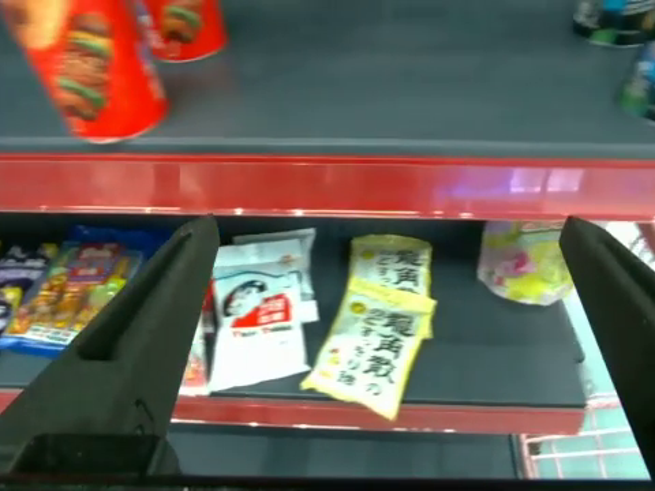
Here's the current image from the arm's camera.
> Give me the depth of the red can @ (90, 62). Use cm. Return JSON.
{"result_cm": 27.4}
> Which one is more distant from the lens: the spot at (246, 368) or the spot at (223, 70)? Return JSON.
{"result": "spot at (246, 368)"}
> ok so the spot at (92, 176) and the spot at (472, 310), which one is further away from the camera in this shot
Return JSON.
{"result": "spot at (472, 310)"}
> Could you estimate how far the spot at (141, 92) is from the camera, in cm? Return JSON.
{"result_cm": 30.5}
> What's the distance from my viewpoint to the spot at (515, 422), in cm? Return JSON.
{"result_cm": 59.4}
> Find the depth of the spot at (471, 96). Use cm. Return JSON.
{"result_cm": 32.4}
